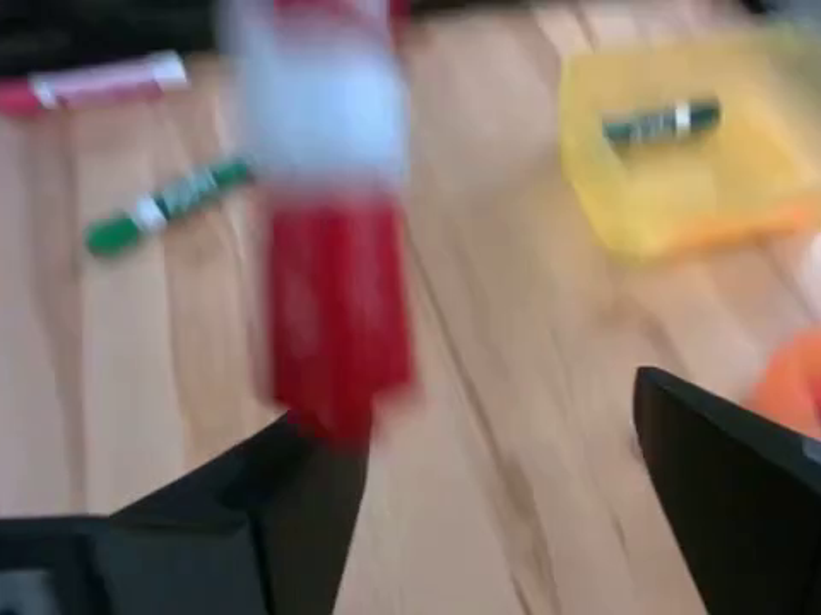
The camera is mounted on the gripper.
Input: Could you tell me how far to the left or right the green marker at (113,233) is from the fingers in millimetres? Positive means right.
Output: -210
Input: How far to go forward till I'm level with the green marker at (113,233) in millimetres?
Output: 212
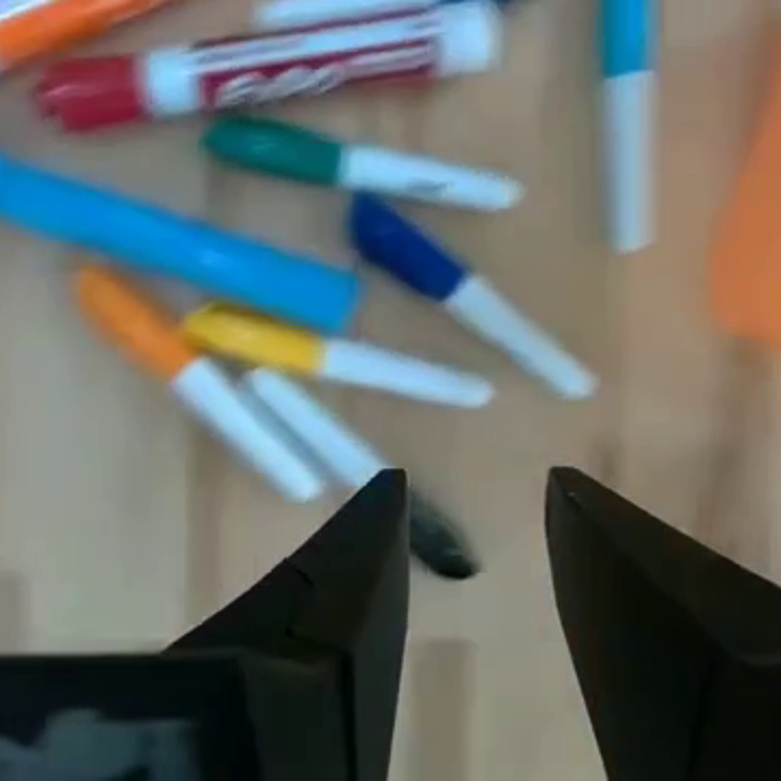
Input: Could you tell me how far to the left or right the purple-capped white marker at (391,241) is from the fingers in millimetres? Positive means right.
Output: -20
Input: How far to go forward till I'm level with the green-capped white marker at (285,150) in millimetres?
Output: 105
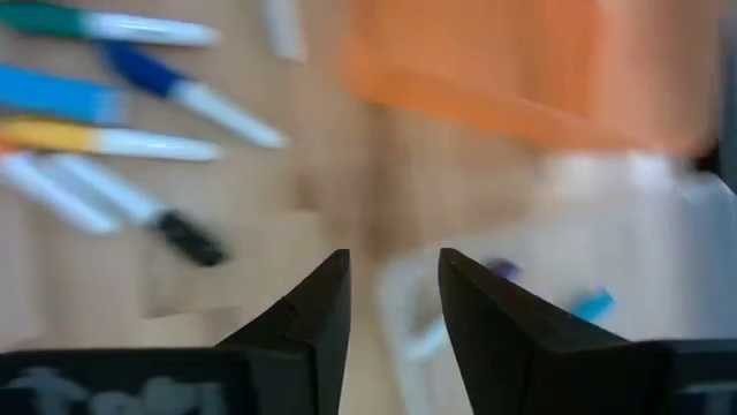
Input: Could you tell me how far to the left or right the orange-capped white marker at (21,174) is from the fingers in millimetres? Positive means right.
Output: -161
Input: How far to go forward till I'm level with the orange-capped white marker at (21,174) in millimetres?
Output: 59
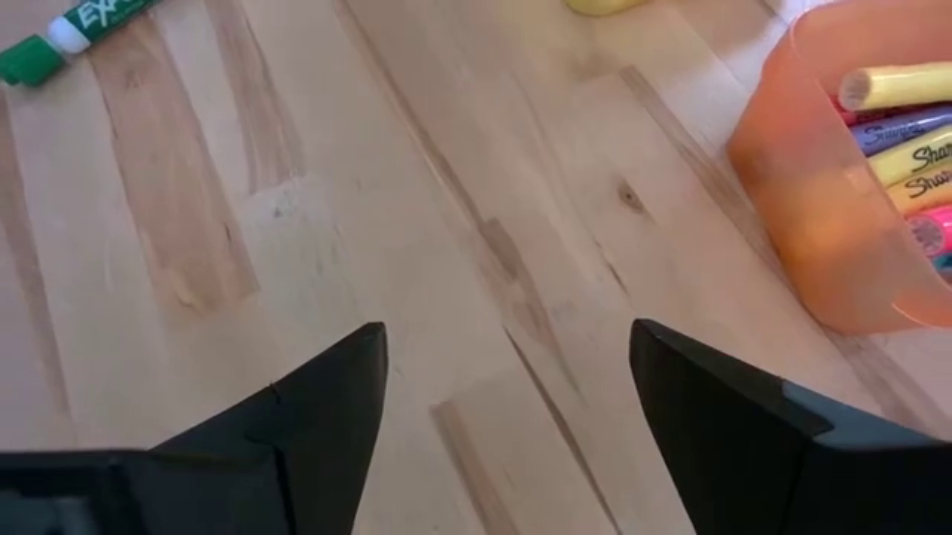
Input: Could you tell me how far to the left or right the green Expo marker at (31,60) is from the fingers in millimetres? Positive means right.
Output: -238
Input: How far to go forward till I'm level with the green Expo marker at (31,60) in millimetres?
Output: 172
